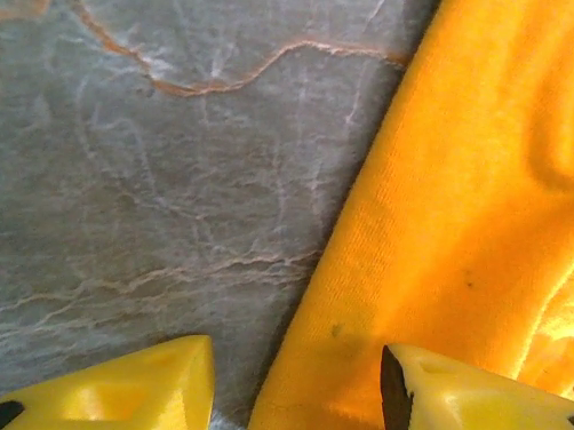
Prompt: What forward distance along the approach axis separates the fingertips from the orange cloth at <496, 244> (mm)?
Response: 20 mm

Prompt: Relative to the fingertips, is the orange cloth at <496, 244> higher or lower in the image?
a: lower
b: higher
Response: b

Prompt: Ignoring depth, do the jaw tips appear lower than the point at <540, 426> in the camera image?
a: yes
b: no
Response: b

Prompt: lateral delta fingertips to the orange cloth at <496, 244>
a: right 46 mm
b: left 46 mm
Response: a

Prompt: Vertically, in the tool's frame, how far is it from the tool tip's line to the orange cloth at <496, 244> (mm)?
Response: Up 19 mm

